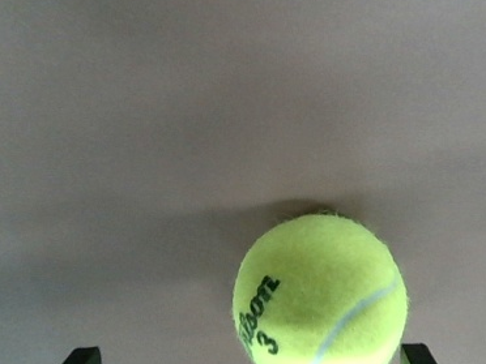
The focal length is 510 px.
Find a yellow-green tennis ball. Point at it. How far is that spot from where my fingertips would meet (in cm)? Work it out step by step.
Where the fingertips would meet: pixel (251, 354), depth ≈ 16.4 cm
Yellow-green tennis ball: pixel (322, 292), depth ≈ 17.5 cm
Ahead = object depth - fingertip depth = 17.5 - 16.4 = 1.1 cm
Right of the fingertips ≈ 2.4 cm
Down from the fingertips ≈ -1.7 cm
Total distance = √(ahead² + right² + down²) = √(1.1² + 2.4² + (-1.7)²) = 3.1 cm
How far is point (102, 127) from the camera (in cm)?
19.9
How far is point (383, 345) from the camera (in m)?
0.181
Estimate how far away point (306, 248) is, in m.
0.186
